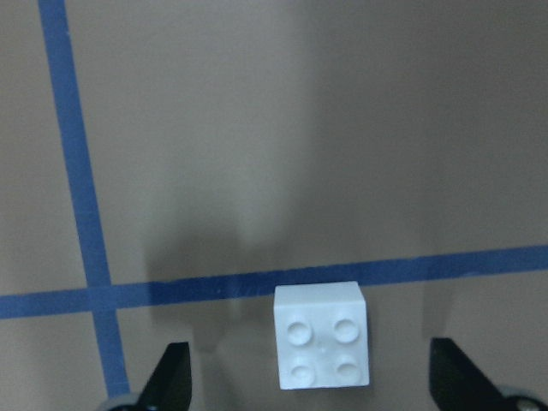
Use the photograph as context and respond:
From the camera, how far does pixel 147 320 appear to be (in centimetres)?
16.3

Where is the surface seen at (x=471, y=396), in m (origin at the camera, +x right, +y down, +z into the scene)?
(0.056, 0.054, 0.114)

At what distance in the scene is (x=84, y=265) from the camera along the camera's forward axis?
0.160 meters

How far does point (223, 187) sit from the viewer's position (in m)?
0.154

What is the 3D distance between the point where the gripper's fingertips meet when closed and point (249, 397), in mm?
33

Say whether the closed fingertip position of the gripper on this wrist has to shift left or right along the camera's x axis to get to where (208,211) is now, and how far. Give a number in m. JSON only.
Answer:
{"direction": "left", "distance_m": 0.039}

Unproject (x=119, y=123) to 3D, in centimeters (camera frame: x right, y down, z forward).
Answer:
(-6.0, -3.2, 15.1)

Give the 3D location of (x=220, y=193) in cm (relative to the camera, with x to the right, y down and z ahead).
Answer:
(-2.2, -0.5, 15.4)

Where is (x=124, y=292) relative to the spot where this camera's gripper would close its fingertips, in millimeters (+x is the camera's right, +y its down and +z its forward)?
(-74, -23, 1)

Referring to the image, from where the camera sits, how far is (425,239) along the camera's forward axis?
0.154 metres

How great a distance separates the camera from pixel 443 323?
159mm

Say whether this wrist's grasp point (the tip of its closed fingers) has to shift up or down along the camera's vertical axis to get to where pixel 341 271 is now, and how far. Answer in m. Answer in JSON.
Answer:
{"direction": "up", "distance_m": 0.032}

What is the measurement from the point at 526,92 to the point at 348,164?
0.228 feet

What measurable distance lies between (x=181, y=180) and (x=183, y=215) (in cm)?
1.4

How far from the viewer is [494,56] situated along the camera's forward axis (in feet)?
0.470

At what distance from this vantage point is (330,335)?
13.9cm

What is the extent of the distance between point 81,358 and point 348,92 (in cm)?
15.3

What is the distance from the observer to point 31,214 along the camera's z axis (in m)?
0.158

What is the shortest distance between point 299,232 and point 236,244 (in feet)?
0.082

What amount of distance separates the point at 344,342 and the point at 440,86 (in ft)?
0.324

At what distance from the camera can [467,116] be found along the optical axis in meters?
0.147

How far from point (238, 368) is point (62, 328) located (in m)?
0.075
